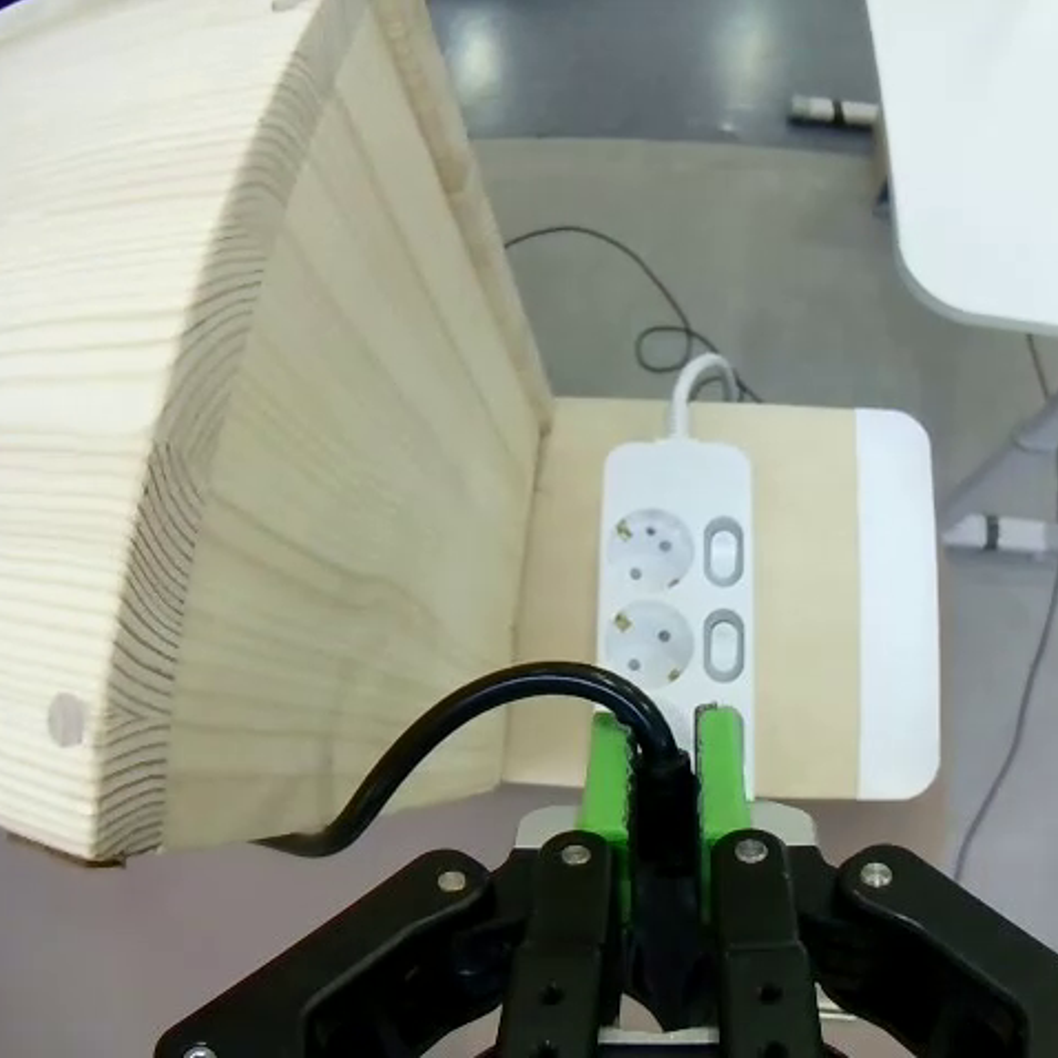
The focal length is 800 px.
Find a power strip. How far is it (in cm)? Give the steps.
Position in the image: (676, 516)
Opposite edges: (599, 614), (751, 616)
Size in the image = √((751 - 599)² + (616 - 614)²) = 152 px
Physical size ≈ 6.7 cm
Depth = focal length × physical size / size in the image = 800 × 6.7 / 152 = 35.3 cm
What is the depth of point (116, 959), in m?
0.388
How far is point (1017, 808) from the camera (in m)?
1.214
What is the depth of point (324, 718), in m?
0.175
